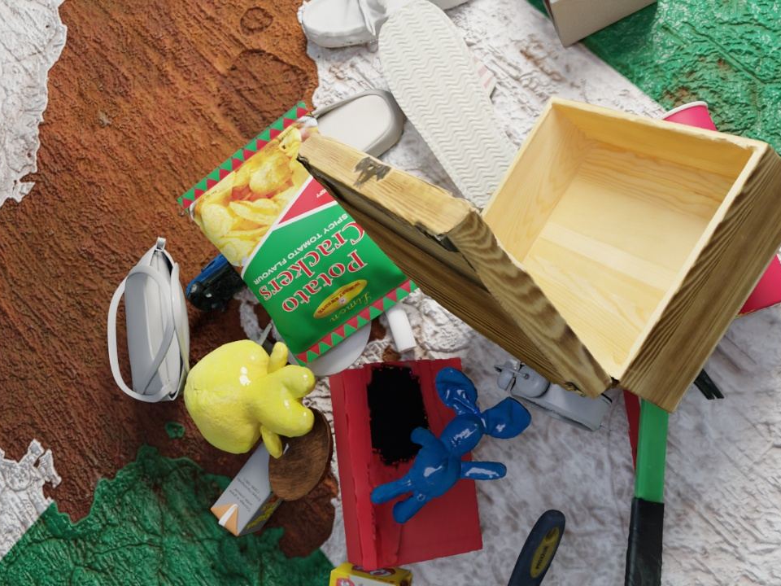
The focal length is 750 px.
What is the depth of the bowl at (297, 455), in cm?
84.1
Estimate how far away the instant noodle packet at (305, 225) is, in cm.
88.4
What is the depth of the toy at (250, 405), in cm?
86.6
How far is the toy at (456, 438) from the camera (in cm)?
72.9
